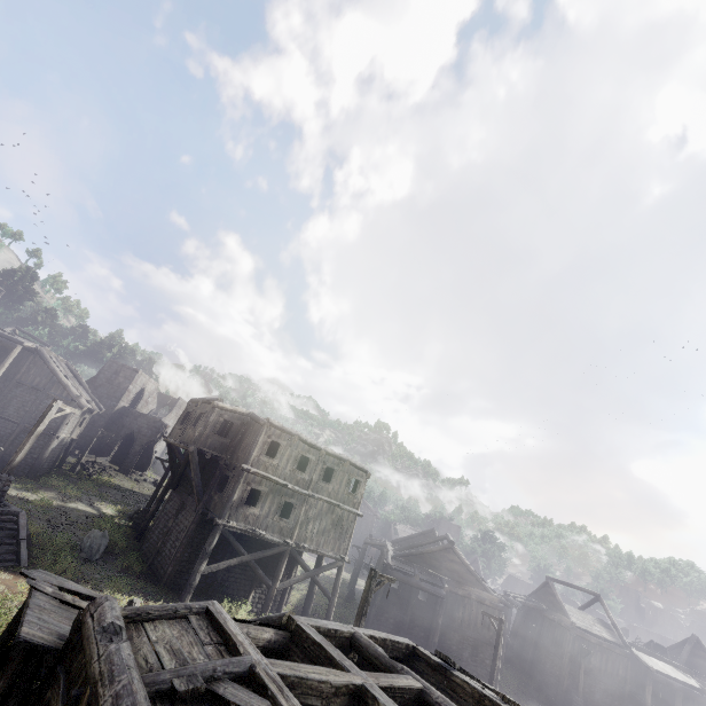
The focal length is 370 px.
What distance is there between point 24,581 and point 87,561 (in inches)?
180

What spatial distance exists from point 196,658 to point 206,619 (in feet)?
4.42

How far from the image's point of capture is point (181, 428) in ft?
75.4

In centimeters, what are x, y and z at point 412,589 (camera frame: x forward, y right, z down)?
(2910, 468, 1891)

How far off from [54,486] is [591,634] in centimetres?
4722

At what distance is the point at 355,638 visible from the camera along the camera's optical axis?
9796 mm

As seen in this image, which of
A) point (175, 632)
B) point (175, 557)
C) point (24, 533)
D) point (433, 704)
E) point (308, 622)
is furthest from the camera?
point (175, 557)

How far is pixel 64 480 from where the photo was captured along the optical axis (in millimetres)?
30278

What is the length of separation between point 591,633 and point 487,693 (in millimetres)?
34483

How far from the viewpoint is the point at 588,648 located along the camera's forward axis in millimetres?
31929

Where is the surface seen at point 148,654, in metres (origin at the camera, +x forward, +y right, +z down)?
(5.87, -3.32, 4.92)

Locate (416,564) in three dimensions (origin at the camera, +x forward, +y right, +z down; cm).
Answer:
(3021, 523, 1754)

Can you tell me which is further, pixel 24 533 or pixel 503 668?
pixel 503 668

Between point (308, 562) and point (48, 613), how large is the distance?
4152 cm

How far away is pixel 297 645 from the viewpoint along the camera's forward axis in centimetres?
858

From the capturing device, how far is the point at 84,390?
114ft

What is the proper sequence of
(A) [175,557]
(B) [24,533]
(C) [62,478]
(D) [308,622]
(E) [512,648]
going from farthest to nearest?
1. (E) [512,648]
2. (C) [62,478]
3. (A) [175,557]
4. (B) [24,533]
5. (D) [308,622]

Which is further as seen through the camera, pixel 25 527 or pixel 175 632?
pixel 25 527

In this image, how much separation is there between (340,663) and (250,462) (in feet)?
44.3

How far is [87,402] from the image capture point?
1281 inches

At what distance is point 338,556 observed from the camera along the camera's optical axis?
2325cm

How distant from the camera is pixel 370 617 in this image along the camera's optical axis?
2671 centimetres

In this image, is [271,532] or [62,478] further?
[62,478]
